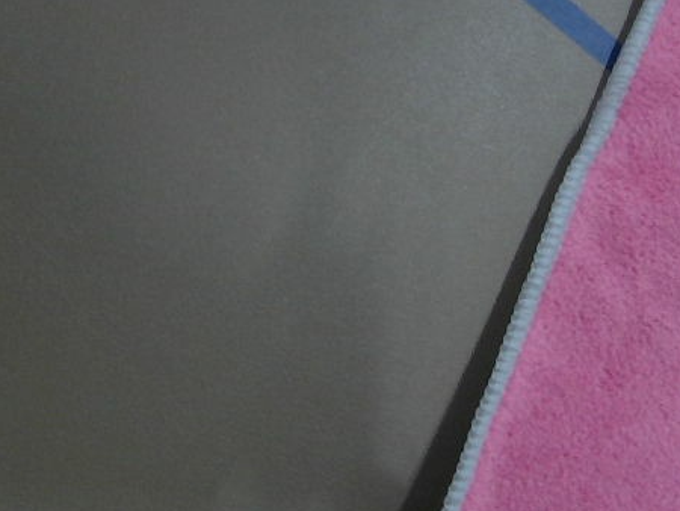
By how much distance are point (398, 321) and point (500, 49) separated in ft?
0.26

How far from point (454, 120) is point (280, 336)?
0.236 ft

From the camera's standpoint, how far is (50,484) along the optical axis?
0.476 feet

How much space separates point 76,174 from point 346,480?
9.2cm

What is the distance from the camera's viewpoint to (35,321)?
0.475ft

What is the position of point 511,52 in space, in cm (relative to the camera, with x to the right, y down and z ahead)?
(4.7, -5.6, 18.9)

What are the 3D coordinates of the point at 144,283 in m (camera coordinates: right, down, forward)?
(-0.041, 0.006, 0.153)

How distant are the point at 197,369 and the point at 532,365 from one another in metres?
0.09

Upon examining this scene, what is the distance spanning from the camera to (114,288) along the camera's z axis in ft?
0.49

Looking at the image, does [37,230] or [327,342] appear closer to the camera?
[37,230]

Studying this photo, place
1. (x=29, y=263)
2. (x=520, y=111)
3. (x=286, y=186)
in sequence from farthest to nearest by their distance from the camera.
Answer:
(x=520, y=111)
(x=286, y=186)
(x=29, y=263)

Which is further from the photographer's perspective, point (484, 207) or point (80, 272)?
point (484, 207)

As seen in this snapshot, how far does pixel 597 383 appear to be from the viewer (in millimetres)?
194

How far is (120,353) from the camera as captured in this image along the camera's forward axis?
0.494 feet

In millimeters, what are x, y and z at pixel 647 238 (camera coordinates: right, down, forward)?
(91, -5, 202)

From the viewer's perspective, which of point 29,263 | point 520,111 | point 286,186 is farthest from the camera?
point 520,111

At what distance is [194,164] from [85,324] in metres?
0.04

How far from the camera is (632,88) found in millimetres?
201

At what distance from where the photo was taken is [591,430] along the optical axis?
192 mm

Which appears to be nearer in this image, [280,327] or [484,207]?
[280,327]

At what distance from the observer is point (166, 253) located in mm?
154

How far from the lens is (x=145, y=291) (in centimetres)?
15.3

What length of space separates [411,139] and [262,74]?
0.04m
